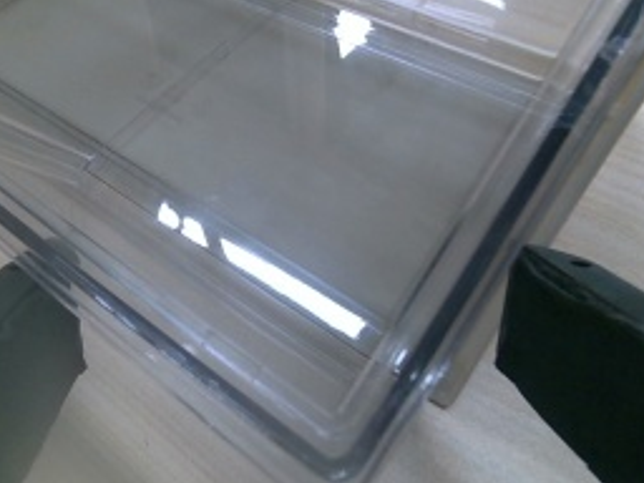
the spot at pixel (252, 298) camera distance = 162 mm
depth at the spot at pixel (577, 305) = 82 mm
nearest pick (the spot at pixel (471, 345), the spot at pixel (441, 36)) = the spot at pixel (471, 345)
distance camera to the spot at pixel (84, 81) = 214 mm
